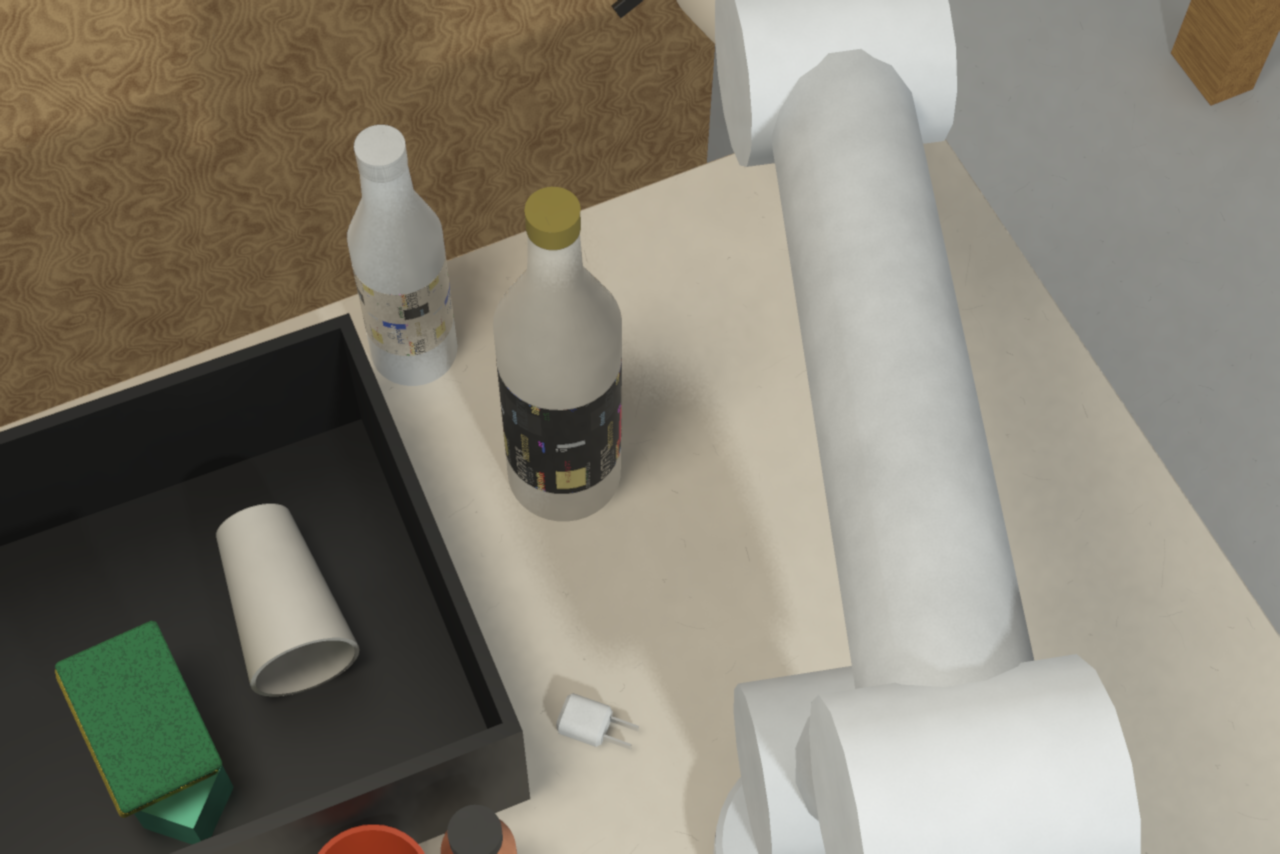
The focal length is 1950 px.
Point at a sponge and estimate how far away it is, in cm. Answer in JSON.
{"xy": [137, 718], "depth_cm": 112.0}
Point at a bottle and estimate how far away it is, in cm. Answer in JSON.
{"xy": [400, 266], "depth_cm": 121.7}
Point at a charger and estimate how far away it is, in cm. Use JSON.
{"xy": [589, 721], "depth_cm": 120.6}
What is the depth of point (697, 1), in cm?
109.4
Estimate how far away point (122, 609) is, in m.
1.255
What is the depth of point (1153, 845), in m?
1.191
